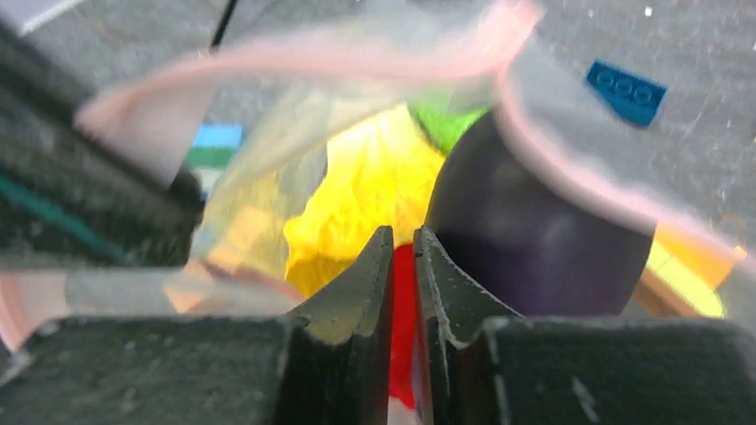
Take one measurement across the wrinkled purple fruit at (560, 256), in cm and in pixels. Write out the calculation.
Actual size: about 6.7 cm
Opposite edges: (444, 165), (624, 306)
Apparent size = sqrt((624 - 444)^2 + (306 - 165)^2) = 229 px
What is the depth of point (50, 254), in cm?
6.8
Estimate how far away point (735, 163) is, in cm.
36.7
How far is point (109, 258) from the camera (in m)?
0.070
